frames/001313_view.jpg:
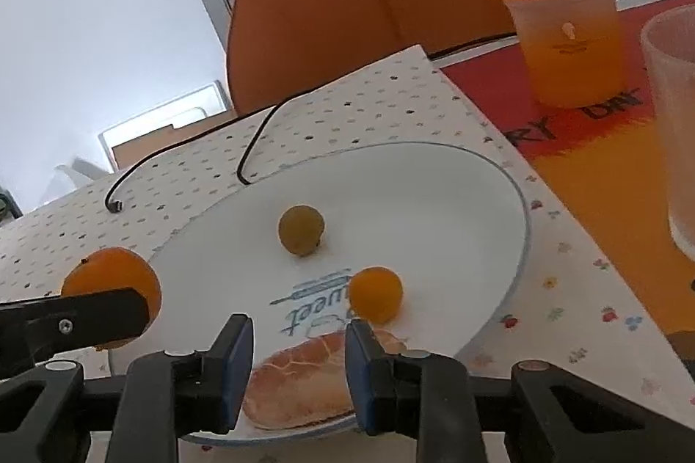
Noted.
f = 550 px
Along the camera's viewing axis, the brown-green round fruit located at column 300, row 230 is 30.8 cm out.
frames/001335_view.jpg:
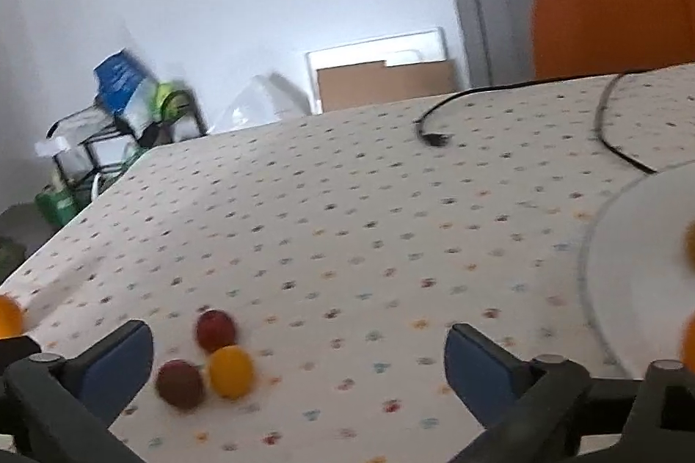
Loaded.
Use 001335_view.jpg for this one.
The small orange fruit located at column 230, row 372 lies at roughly 26.3 cm from the camera.
